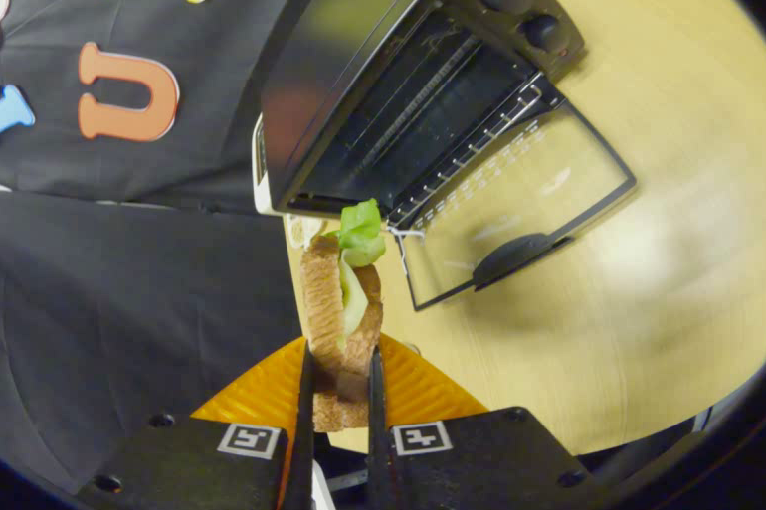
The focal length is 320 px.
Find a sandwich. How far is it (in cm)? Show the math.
Location: (334, 327)
Edge pixels: (306, 316), (382, 316)
Span in pixels = 382 − 306 = 76 px
True span ≈ 3.1 cm
Distance = focal length × true span / span in pixels = 320 × 3.1 / 76 = 13.1 cm
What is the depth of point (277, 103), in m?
0.350
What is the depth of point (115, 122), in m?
0.632
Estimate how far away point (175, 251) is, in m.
0.862
